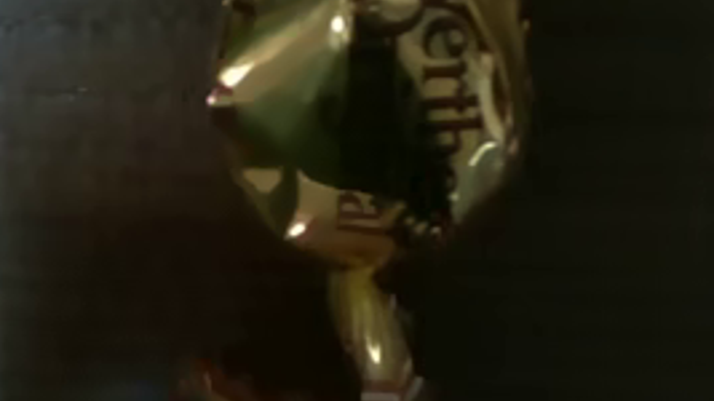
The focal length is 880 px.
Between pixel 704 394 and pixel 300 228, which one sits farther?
pixel 704 394

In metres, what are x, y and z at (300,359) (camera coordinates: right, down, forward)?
(-0.005, 0.014, 0.078)

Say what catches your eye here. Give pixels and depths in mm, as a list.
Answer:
- gold candy (373,76): 55 mm

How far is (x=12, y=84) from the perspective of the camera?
66 mm

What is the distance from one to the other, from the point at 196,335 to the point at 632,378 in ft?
0.137

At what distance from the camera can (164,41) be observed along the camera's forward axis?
2.60 inches

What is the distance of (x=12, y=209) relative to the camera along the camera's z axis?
2.78 inches

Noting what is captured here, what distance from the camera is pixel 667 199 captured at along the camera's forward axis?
0.079m

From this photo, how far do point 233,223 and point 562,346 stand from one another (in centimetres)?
3.4

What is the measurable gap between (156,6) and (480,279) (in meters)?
0.037

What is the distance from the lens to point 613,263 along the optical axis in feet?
0.267

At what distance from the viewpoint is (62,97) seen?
0.219 feet

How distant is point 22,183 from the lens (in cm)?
7.0

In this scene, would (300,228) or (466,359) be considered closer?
(300,228)

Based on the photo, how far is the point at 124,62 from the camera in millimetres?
66

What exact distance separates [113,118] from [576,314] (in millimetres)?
45

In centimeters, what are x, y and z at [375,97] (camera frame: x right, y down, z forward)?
(0.1, -0.6, 5.6)
